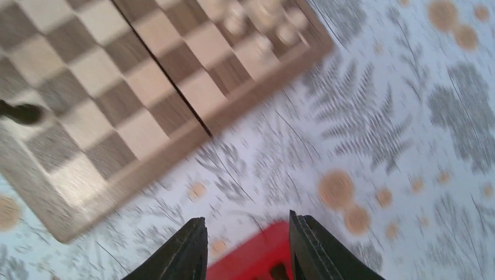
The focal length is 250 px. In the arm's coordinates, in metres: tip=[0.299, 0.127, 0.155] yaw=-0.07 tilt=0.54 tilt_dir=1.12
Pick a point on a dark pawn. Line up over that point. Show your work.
Dark pawn: at (24, 114)
Where the gripper would land: (222, 186)
Offset right in the image ≈ -0.153 m
Offset up in the image ≈ 0.062 m
Image right, in the arm's axes = (cos(yaw), sin(yaw)) = (cos(-0.07), sin(-0.07)) = (0.998, -0.070)
Image up, in the arm's axes = (-sin(yaw), cos(yaw)) = (0.070, 0.998)
Move = offset right × image right + offset up × image up = -0.153 × (0.998, -0.070) + 0.062 × (0.070, 0.998) = (-0.148, 0.073) m
New position = tip + move = (0.299, 0.127) + (-0.148, 0.073) = (0.151, 0.200) m
Distance to move = √((-0.148)² + 0.073²) = 0.165 m
Already lined up (within 0.02 m)? 0.165 ≥ 0.02, so no
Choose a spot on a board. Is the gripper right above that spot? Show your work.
Board: at (119, 128)
Where the gripper would land: (222, 186)
Offset right in the image ≈ -0.085 m
Offset up in the image ≈ 0.052 m
Image right, in the arm's axes = (cos(yaw), sin(yaw)) = (cos(-0.07), sin(-0.07)) = (0.998, -0.070)
Image up, in the arm's axes = (-sin(yaw), cos(yaw)) = (0.070, 0.998)
Move = offset right × image right + offset up × image up = -0.085 × (0.998, -0.070) + 0.052 × (0.070, 0.998) = (-0.081, 0.058) m
New position = tip + move = (0.299, 0.127) + (-0.081, 0.058) = (0.218, 0.185) m
Distance to move = √((-0.081)² + 0.058²) = 0.100 m
Lined up (within 0.02 m)? 0.100 ≥ 0.02, so no
